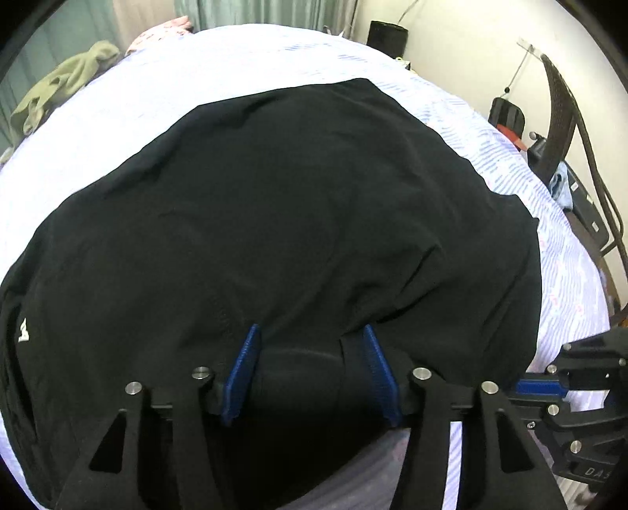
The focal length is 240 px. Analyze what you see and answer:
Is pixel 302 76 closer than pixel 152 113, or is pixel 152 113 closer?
pixel 152 113

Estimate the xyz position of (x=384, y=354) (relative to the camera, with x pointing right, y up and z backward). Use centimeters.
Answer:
(2.9, -3.5, -8.8)

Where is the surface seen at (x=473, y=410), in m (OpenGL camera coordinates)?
(0.055, -0.049, -0.058)

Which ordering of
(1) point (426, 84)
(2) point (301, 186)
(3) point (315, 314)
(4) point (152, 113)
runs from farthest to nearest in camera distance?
(1) point (426, 84), (4) point (152, 113), (2) point (301, 186), (3) point (315, 314)

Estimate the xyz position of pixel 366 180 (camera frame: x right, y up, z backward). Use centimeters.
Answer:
(3.8, 6.1, -15.9)

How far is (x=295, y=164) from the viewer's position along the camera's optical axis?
0.516ft

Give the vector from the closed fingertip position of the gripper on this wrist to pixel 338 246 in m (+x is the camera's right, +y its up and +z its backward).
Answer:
(0.015, 0.046, -0.004)

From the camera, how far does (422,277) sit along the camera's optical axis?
13.2 cm

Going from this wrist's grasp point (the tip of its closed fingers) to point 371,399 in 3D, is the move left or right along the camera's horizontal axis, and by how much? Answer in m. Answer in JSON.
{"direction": "right", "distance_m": 0.027}

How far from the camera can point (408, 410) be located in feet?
0.202

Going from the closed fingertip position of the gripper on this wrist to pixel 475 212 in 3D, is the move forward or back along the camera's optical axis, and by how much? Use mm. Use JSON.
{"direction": "forward", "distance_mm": 39}

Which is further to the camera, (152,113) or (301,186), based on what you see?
(152,113)

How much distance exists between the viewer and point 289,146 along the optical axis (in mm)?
165

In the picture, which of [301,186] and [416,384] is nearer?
[416,384]

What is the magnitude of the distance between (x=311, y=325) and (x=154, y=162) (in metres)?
0.170

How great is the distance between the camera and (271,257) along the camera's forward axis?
128 millimetres

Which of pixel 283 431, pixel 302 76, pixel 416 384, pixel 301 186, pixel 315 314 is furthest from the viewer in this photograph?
pixel 302 76

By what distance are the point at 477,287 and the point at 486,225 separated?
0.068m

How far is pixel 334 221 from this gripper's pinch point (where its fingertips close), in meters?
0.064

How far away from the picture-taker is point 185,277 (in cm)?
11.8

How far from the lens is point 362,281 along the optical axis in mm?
127

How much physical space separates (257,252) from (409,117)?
231 mm

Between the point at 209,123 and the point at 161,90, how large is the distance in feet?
0.600

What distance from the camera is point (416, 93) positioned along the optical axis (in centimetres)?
28.4

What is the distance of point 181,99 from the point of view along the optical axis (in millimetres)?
201

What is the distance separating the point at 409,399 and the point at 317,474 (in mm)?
69

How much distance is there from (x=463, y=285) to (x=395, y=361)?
0.089 m
